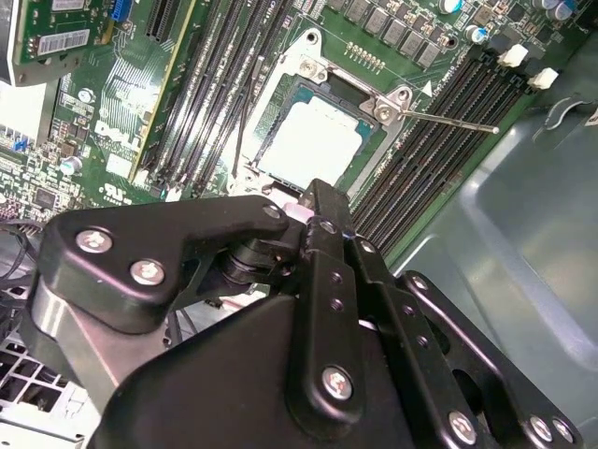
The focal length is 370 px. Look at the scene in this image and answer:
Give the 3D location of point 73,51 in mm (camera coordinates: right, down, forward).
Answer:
(-95, -72, 155)

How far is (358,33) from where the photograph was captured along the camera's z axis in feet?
0.600

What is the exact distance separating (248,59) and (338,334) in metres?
0.158

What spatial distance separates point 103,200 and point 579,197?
256 mm

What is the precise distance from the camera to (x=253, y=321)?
0.078 m

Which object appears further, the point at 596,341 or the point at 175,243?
the point at 596,341

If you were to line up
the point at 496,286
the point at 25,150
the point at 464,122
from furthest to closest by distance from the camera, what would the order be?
the point at 25,150, the point at 464,122, the point at 496,286

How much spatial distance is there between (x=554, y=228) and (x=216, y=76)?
17.7 centimetres

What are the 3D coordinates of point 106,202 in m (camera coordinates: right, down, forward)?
(-0.122, -0.012, 0.235)

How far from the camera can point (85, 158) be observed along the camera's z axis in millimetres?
220

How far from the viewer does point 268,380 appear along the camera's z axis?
0.219 feet

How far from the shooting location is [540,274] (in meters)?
0.157

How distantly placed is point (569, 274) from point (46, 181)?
28.1cm

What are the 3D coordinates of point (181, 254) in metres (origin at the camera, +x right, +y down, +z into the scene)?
(-0.026, 0.007, 0.082)

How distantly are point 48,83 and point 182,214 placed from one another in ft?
0.507

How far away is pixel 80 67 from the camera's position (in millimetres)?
193

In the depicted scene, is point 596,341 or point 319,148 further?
point 319,148

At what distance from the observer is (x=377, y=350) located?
89mm

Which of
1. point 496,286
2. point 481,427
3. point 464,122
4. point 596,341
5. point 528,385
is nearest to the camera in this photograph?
point 481,427

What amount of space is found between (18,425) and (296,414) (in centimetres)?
25.6

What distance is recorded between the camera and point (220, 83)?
19.4 cm

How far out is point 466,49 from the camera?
0.609 ft

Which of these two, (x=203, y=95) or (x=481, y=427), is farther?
(x=203, y=95)
